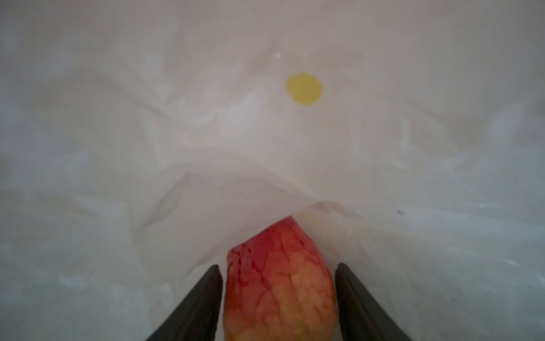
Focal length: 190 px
Give me the range from the camera to the red fake fruit.
The depth is 8.1 cm.

Which way, and how far, should the hand shift sideways to be centered on the red fake fruit?
0.2 cm right, more or less.

